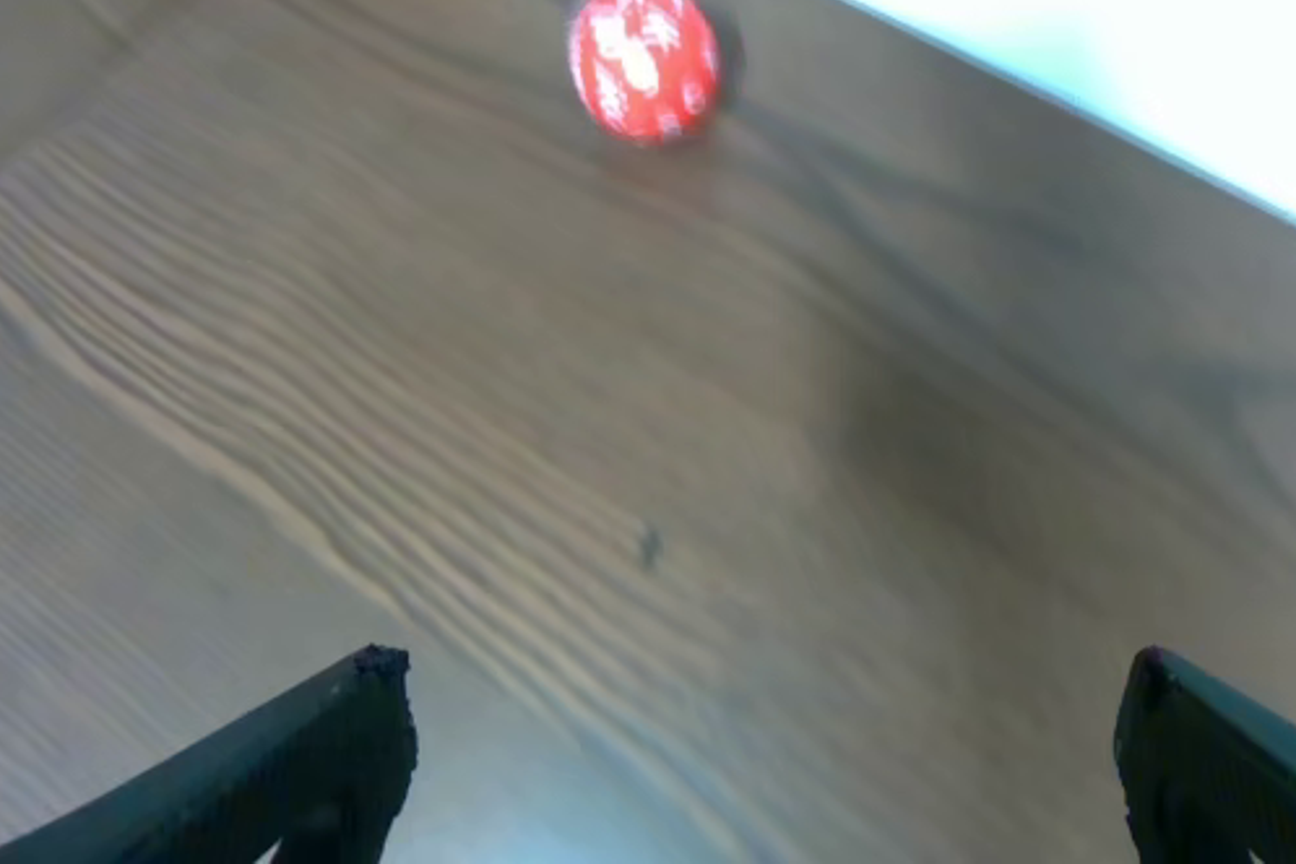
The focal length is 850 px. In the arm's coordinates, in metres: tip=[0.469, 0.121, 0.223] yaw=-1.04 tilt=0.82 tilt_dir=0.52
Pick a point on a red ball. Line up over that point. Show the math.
Red ball: pixel (638, 32)
Spot straight below the gripper: (738, 710)
Error right in the picture ≈ -0.049 m
Error up in the picture ≈ 0.274 m
Picture right, in the arm's axes = (cos(yaw), sin(yaw)) = (cos(-1.04), sin(-1.04)) = (0.506, -0.862)
Picture up, in the arm's axes = (-sin(yaw), cos(yaw)) = (0.862, 0.506)
Move = error right · picture right + error up · picture up = -0.049 · (0.506, -0.862) + 0.274 · (0.862, 0.506) = (0.211, 0.181) m
Target = tip + move = (0.469, 0.121) + (0.211, 0.181) = (0.680, 0.302) m
Distance to move = √(0.211² + 0.181²) = 0.278 m
Lined up to begin with (within 0.02 m)? 0.278 ≥ 0.02, so no
